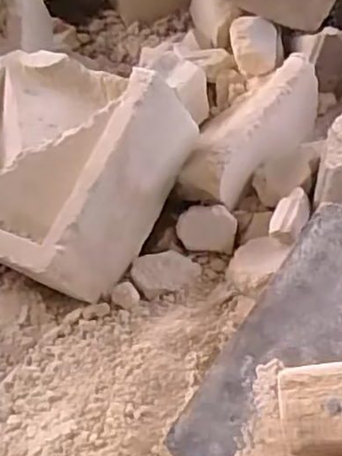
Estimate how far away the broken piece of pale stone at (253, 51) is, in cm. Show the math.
Opposite edges: (255, 16), (255, 76)
Physical span ≈ 6.5 cm
Span in pixels = 76 - 16 = 60 px
Focal length ≈ 660 px
Depth = focal length * physical span / span in pixels = 660 * 6.5 / 60 = 71.5 cm
